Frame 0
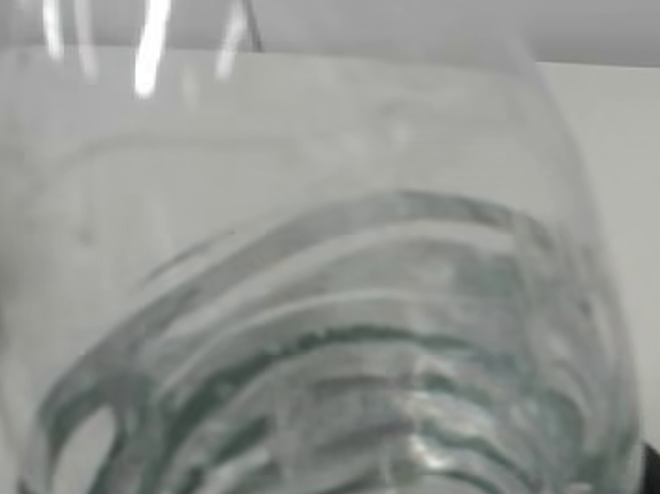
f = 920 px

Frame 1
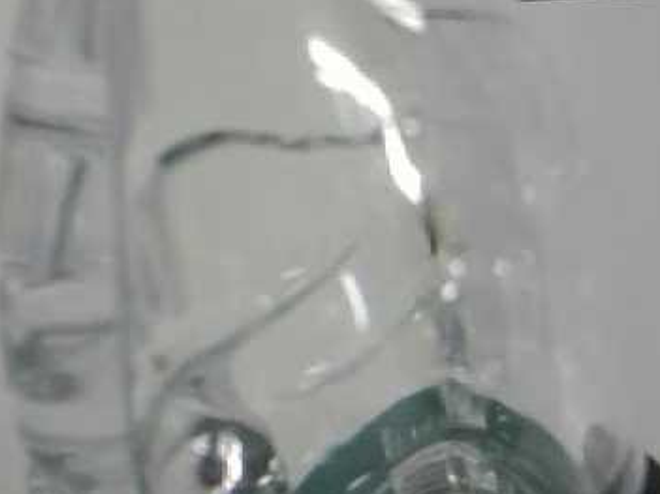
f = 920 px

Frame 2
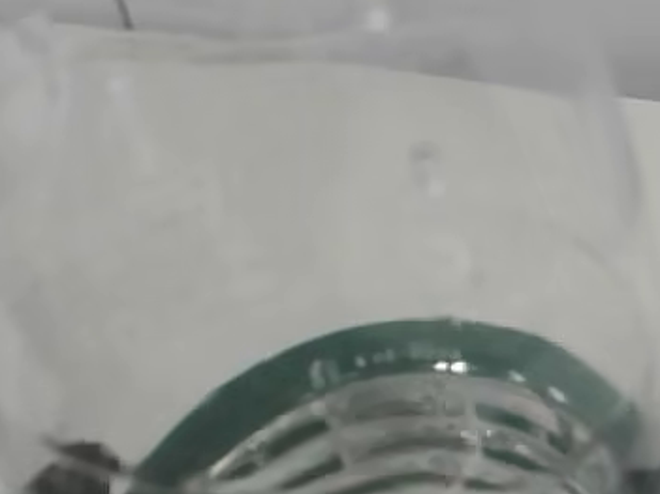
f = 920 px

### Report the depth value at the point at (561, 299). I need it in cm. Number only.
24.7

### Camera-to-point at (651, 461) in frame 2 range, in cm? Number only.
19.0

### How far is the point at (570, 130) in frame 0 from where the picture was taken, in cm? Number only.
35.0

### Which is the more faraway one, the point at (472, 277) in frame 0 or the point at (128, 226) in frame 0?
point at (128, 226) in frame 0

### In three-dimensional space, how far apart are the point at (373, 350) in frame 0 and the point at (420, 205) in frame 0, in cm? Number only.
8.3

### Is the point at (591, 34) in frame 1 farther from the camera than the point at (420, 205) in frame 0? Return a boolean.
True

